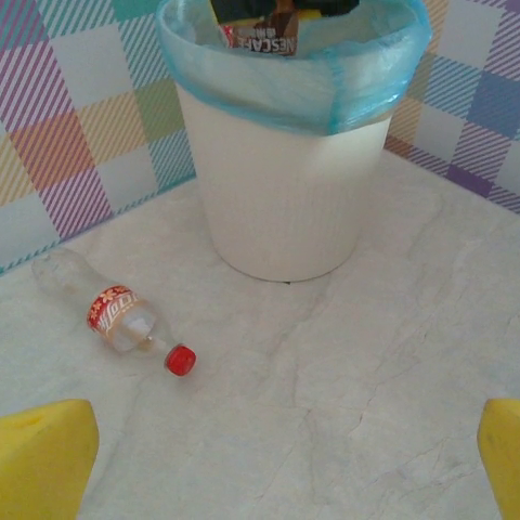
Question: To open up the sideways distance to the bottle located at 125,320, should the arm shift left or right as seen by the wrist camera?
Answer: right

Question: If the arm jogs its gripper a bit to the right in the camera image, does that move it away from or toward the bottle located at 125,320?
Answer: away from

